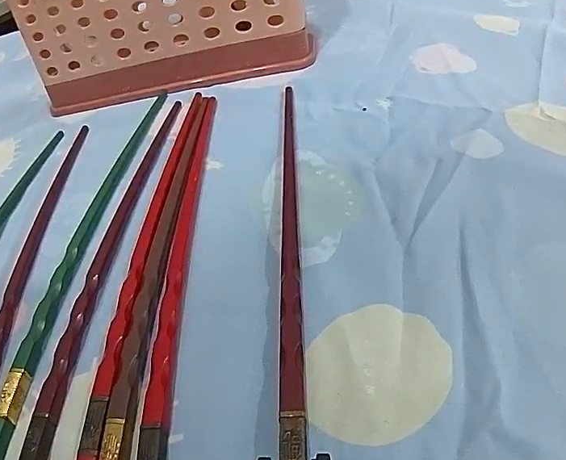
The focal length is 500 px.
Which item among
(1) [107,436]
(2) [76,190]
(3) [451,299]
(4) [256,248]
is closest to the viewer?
(1) [107,436]

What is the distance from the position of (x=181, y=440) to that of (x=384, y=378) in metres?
0.06

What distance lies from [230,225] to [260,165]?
0.04m

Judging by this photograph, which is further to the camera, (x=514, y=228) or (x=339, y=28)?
(x=339, y=28)

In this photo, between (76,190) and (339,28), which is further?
(339,28)

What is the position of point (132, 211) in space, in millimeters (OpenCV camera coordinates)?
(-66, -10, 216)

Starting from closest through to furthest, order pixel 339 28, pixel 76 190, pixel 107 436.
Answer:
pixel 107 436
pixel 76 190
pixel 339 28

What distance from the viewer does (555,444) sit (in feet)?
0.37

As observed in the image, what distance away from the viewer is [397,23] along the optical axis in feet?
1.09

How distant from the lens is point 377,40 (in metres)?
0.32

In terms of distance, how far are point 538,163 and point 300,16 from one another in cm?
16.5

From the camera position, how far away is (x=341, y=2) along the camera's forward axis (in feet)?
1.20

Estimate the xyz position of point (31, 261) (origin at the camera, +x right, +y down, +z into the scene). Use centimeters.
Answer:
(-11.0, 0.9, 20.2)

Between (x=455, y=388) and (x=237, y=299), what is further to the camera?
(x=237, y=299)

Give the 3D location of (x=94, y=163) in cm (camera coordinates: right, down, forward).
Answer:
(-9.9, -3.9, 25.5)

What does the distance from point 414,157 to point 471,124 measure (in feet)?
0.14

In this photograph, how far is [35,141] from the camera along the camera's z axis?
29.5 cm

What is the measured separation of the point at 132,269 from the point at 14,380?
0.06m

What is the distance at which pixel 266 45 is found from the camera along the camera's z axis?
0.29 m

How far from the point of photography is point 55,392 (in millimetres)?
146

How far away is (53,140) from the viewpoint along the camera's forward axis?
0.29 meters

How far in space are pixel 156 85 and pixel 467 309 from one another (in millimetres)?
240

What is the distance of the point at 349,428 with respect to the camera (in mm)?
128
